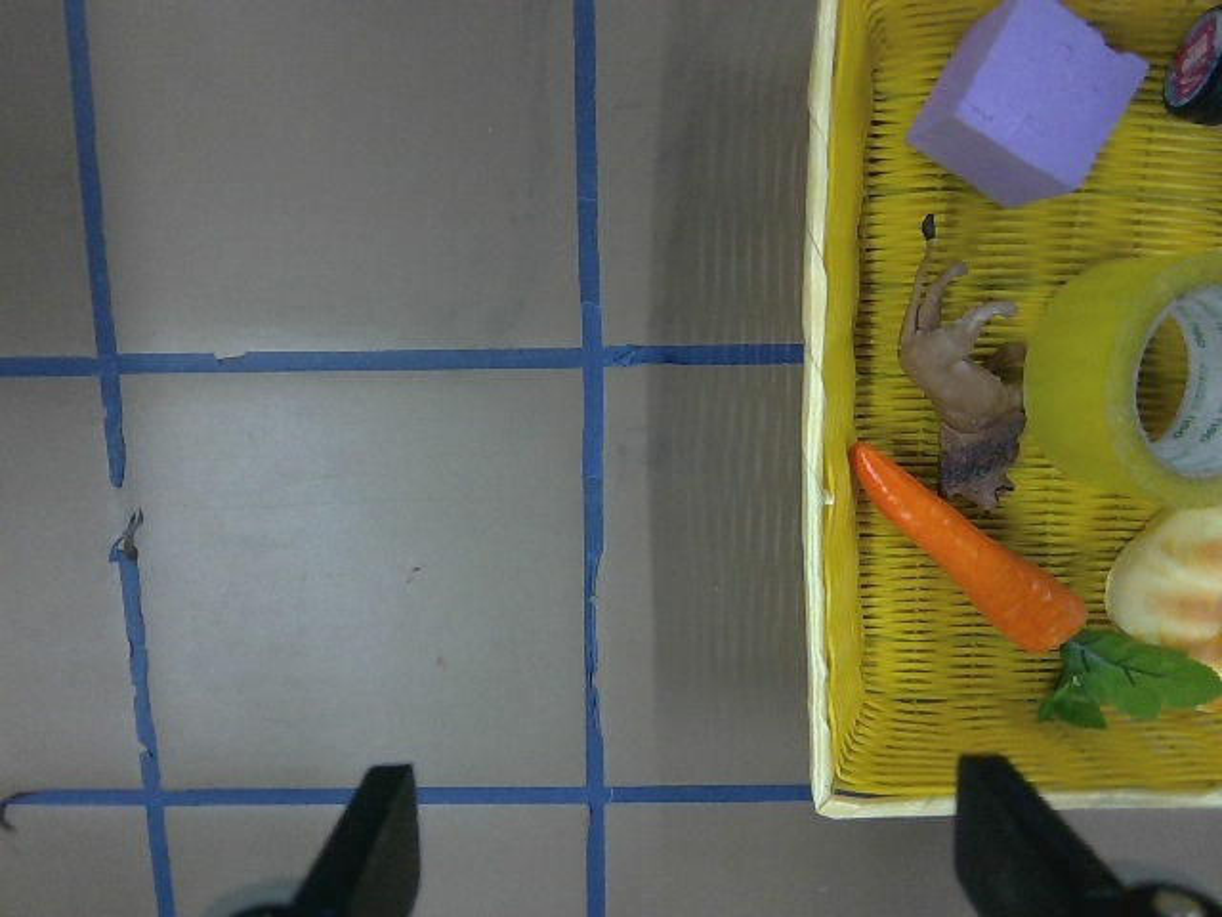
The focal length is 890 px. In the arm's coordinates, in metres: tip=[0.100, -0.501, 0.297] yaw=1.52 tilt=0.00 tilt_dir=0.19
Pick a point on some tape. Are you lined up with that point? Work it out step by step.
Tape: pixel (1089, 344)
Where the gripper would land: (643, 514)
Offset right in the picture ≈ 0.186 m
Offset up in the picture ≈ 0.079 m
Picture right, in the arm's axes = (cos(yaw), sin(yaw)) = (cos(1.52), sin(1.52)) = (0.051, 0.999)
Picture up, in the arm's axes = (-sin(yaw), cos(yaw)) = (-0.999, 0.051)
Move = offset right × picture right + offset up × picture up = 0.186 × (0.051, 0.999) + 0.079 × (-0.999, 0.051) = (-0.069, 0.190) m
Target = tip + move = (0.100, -0.501) + (-0.069, 0.190) = (0.031, -0.311) m
Length of the move = √((-0.069)² + 0.190²) = 0.202 m
Lined up (within 0.02 m)? 0.202 ≥ 0.02, so no
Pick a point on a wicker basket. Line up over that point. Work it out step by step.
Wicker basket: pixel (919, 686)
Where the gripper would land: (643, 514)
Offset right in the picture ≈ 0.138 m
Offset up in the picture ≈ -0.092 m
Picture right, in the arm's axes = (cos(yaw), sin(yaw)) = (cos(1.52), sin(1.52)) = (0.051, 0.999)
Picture up, in the arm's axes = (-sin(yaw), cos(yaw)) = (-0.999, 0.051)
Move = offset right × picture right + offset up × picture up = 0.138 × (0.051, 0.999) + (-0.092) × (-0.999, 0.051) = (0.099, 0.133) m
Target = tip + move = (0.100, -0.501) + (0.099, 0.133) = (0.199, -0.368) m
Length of the move = √(0.099² + 0.133²) = 0.166 m
Lined up before the move (within 0.02 m)? 0.166 ≥ 0.02, so no
